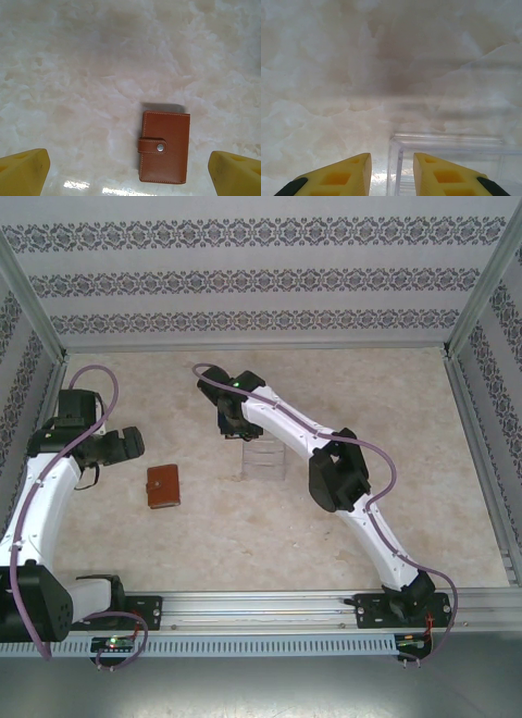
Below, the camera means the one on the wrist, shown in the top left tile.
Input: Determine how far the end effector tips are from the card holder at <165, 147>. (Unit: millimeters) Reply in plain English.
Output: I estimate 152 mm.
